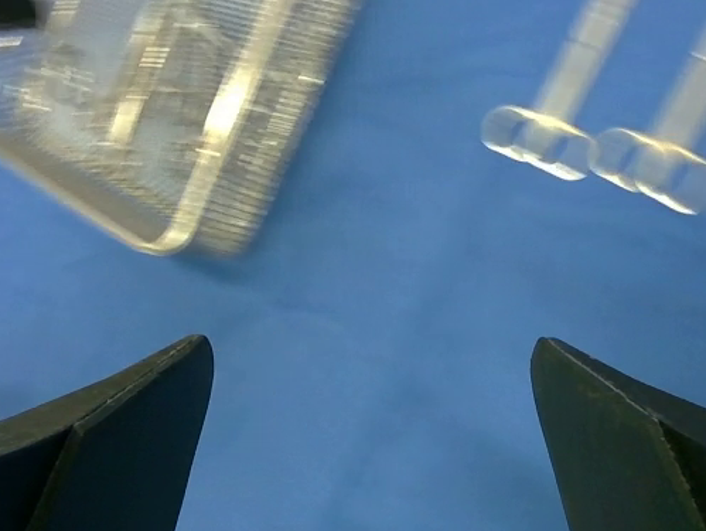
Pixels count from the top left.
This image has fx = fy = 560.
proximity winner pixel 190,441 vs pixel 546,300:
Pixel 190,441
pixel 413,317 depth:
12.7 in
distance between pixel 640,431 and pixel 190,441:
3.9 in
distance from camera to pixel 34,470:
2.9 in
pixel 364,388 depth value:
13.0 in
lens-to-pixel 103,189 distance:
18.4 in
